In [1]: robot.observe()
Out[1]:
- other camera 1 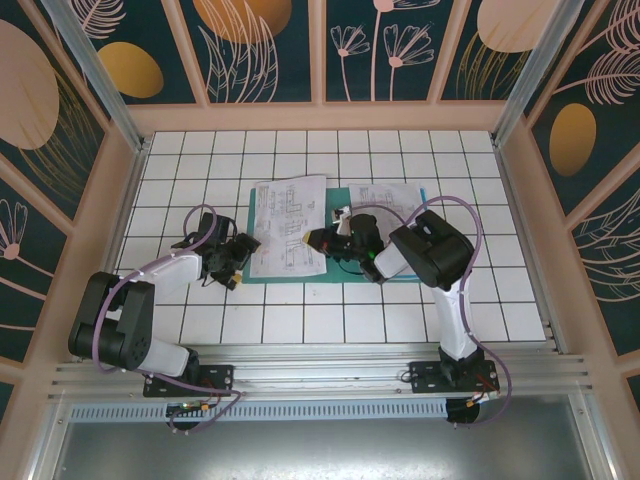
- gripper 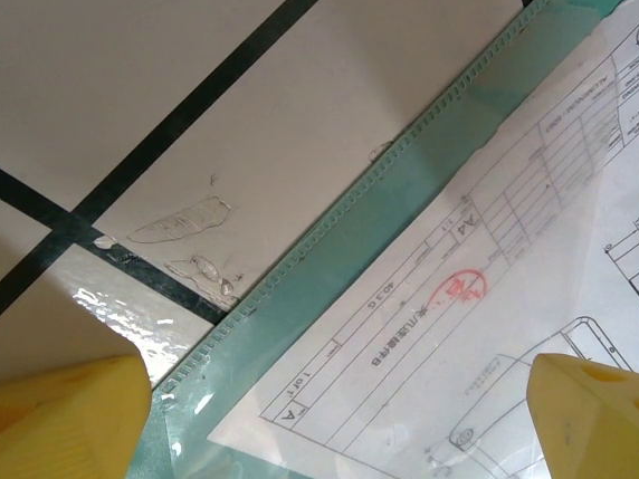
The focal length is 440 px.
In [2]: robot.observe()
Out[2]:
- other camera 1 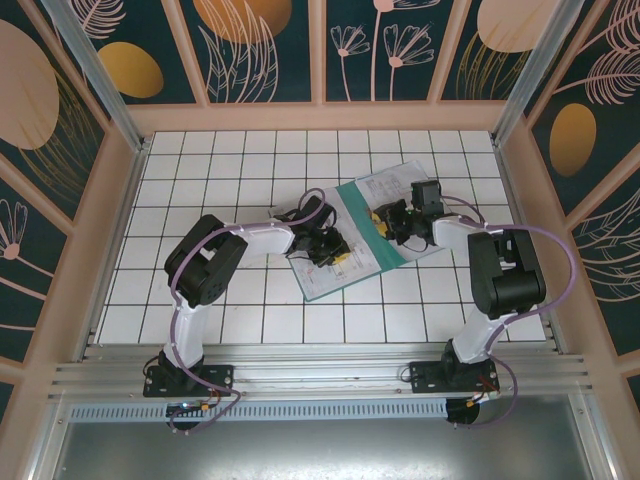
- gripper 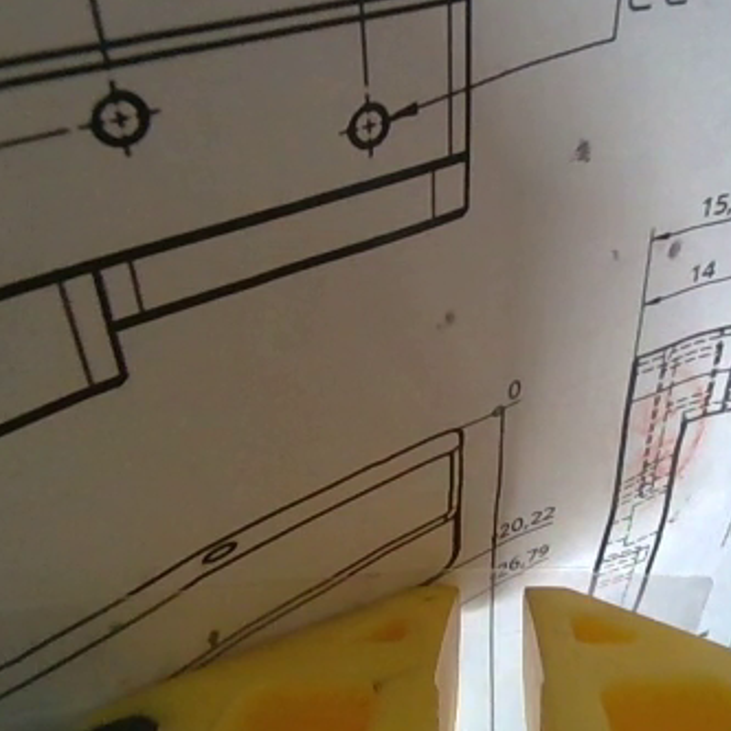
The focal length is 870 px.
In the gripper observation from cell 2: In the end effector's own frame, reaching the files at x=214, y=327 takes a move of 1.9 centimeters to the left, 4.5 centimeters up and 1.7 centimeters back.
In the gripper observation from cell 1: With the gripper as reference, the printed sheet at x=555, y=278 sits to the right.
